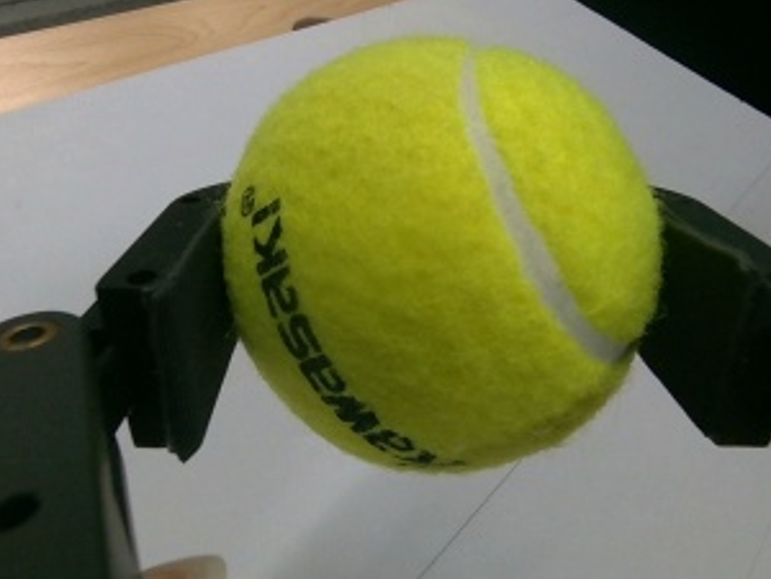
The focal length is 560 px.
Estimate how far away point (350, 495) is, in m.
0.205
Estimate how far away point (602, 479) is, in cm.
23.2
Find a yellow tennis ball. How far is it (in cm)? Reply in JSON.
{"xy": [445, 250], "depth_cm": 5.5}
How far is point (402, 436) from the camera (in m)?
0.064
